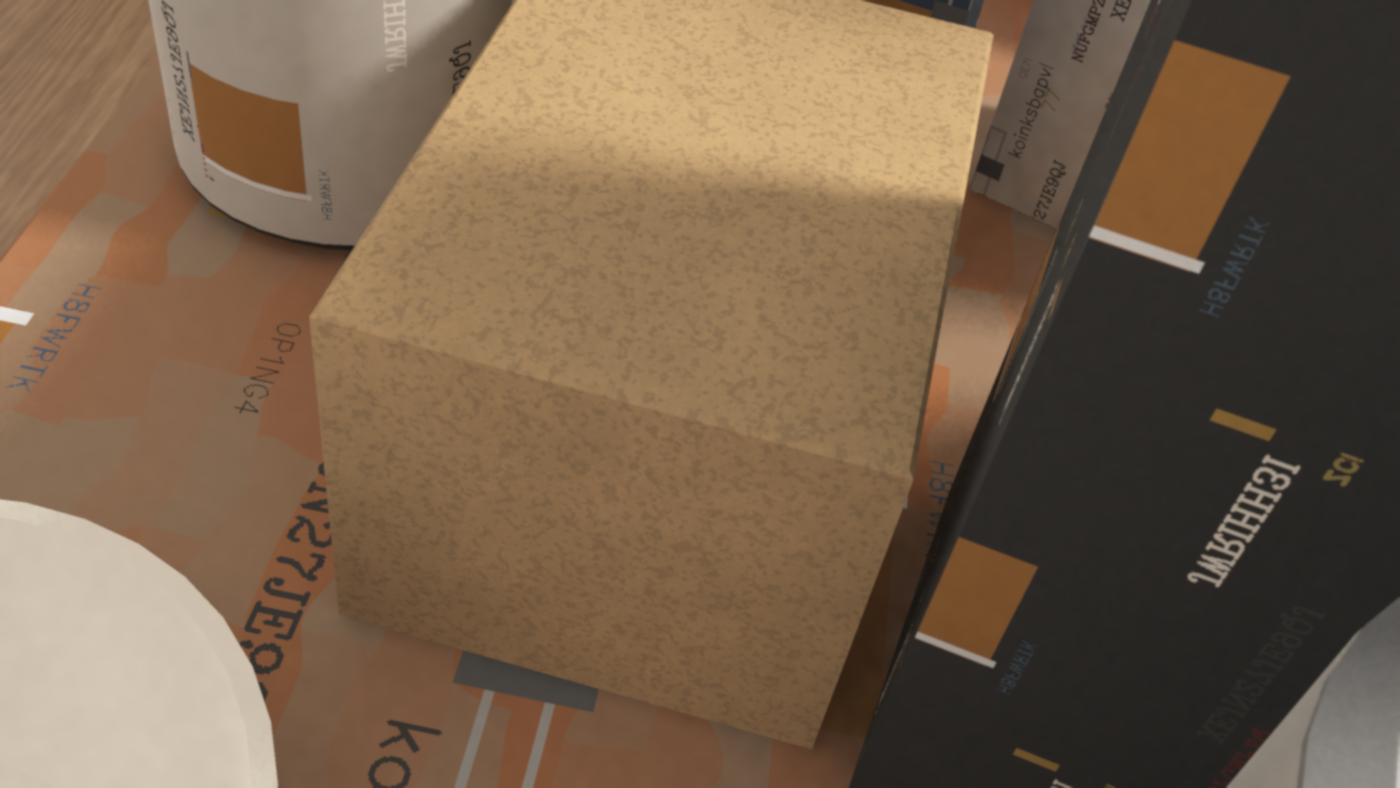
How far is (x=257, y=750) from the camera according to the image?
6.81 inches

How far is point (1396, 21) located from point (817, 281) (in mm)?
93

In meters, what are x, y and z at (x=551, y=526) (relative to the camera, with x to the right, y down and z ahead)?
(-0.020, 0.018, 0.195)

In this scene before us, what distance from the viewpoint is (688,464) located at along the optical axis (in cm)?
17.9

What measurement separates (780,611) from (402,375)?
61 mm

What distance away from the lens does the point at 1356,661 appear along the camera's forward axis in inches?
3.78

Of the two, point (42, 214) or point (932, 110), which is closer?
point (932, 110)

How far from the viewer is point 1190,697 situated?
6.66 inches

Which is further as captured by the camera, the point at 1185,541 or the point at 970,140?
the point at 970,140

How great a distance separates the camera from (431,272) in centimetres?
18.4

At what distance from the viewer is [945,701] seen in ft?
0.614

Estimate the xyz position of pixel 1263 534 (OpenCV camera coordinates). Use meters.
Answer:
(0.059, 0.015, 0.148)

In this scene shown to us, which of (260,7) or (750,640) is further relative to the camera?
(260,7)

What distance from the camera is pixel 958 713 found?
0.617 feet

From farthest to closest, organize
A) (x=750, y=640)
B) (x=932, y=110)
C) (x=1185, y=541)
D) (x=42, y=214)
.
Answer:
(x=42, y=214) → (x=932, y=110) → (x=750, y=640) → (x=1185, y=541)

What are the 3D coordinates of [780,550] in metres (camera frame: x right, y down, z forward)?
(0.011, 0.021, 0.187)

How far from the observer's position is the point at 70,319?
261mm

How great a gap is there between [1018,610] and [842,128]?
0.083 meters

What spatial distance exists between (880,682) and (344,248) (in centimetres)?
13.4

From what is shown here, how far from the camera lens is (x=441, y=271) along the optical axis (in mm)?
184

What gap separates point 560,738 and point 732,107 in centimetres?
10.0

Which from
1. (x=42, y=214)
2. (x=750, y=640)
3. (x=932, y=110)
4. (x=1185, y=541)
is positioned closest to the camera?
(x=1185, y=541)

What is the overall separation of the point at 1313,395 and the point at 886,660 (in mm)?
112
